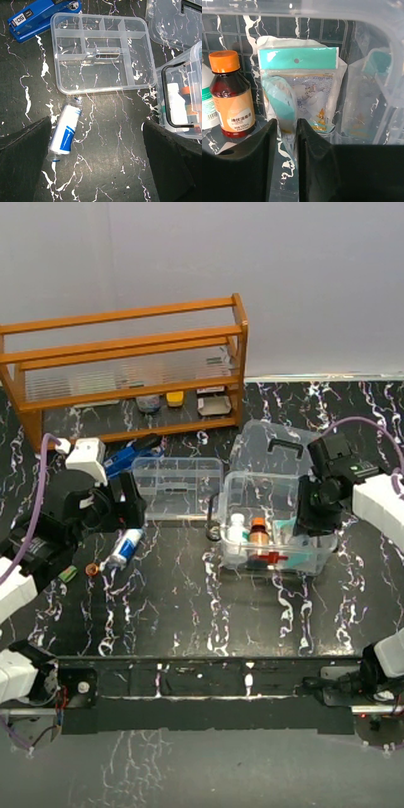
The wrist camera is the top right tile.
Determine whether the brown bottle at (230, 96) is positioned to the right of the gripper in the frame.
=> no
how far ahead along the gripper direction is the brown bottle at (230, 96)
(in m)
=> Roughly 0.04 m ahead of the tips.
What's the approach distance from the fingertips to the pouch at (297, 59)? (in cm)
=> About 5 cm.
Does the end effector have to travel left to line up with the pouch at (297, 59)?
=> no
